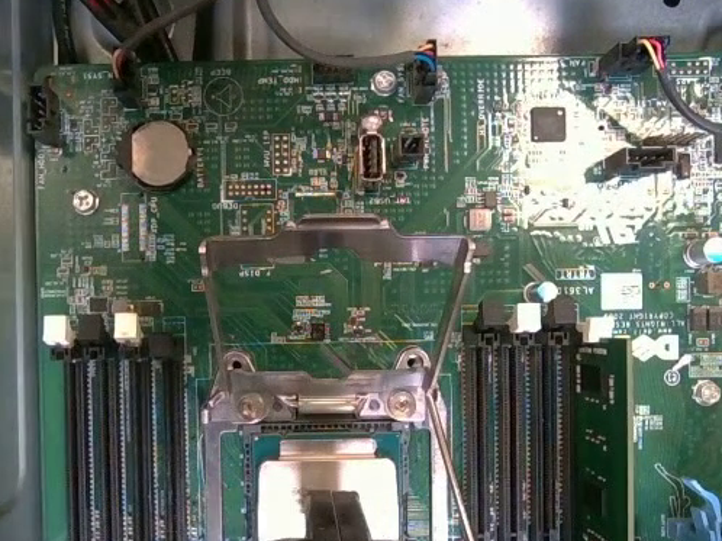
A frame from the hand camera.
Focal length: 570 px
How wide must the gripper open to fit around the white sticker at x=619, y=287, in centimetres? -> approx. 1.3 cm
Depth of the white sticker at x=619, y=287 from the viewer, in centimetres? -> approx. 17.9 cm
